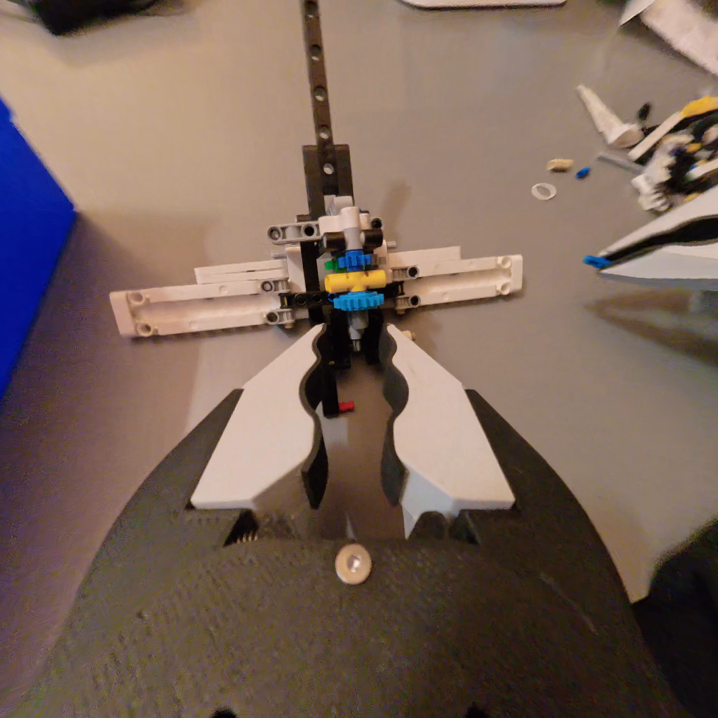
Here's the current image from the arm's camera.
<question>I'm trying to tell which is farther from the camera, the brick model at (x=349, y=279) or the grey table at (x=116, y=136).</question>
<answer>the grey table</answer>
<question>is pixel (x=269, y=97) nearer to camera compared to pixel (x=358, y=461)
Return a boolean.</question>
<answer>false</answer>
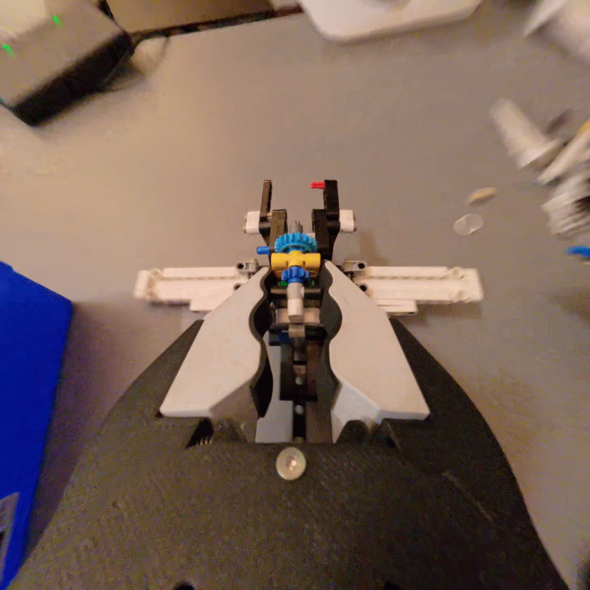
<question>I'm trying to tell which is farther from the camera, pixel (x=491, y=406) or the blue bin at (x=29, y=367).</question>
<answer>pixel (x=491, y=406)</answer>
<question>is the grey table at (x=319, y=127) nearer to camera compared to the toy-brick model at (x=295, y=255)
Return a boolean.</question>
<answer>false</answer>
